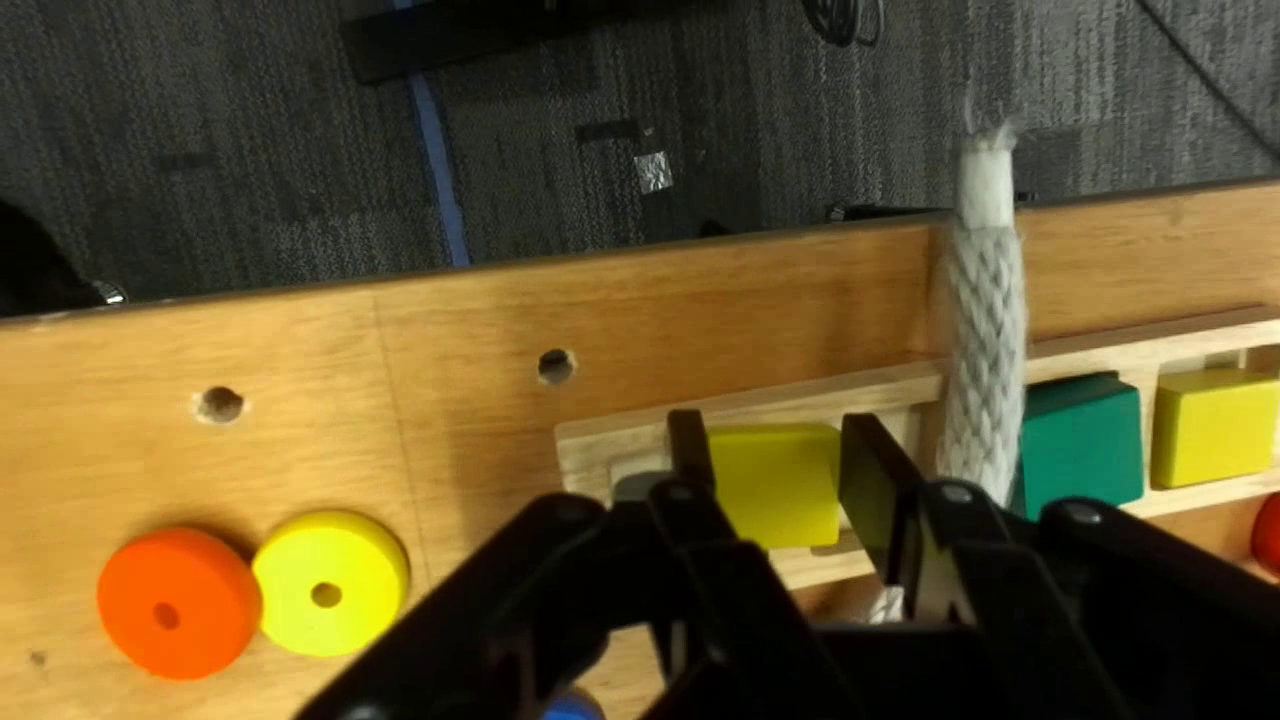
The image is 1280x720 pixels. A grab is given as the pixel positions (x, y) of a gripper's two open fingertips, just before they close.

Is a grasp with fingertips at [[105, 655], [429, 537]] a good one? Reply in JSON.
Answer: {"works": true}

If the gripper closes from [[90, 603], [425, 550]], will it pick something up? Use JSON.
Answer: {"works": true}

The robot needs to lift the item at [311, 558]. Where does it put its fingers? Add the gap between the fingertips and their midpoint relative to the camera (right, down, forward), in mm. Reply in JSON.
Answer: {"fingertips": [[254, 477], [276, 682]], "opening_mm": 57, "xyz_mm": [-94, 55, 183]}

